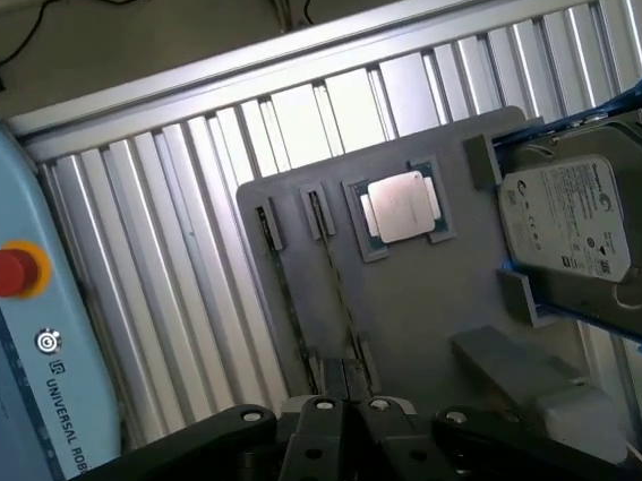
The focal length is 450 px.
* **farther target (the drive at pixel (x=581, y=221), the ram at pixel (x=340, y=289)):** the ram
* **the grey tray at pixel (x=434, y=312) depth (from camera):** 317mm
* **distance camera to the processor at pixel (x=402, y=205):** 298mm
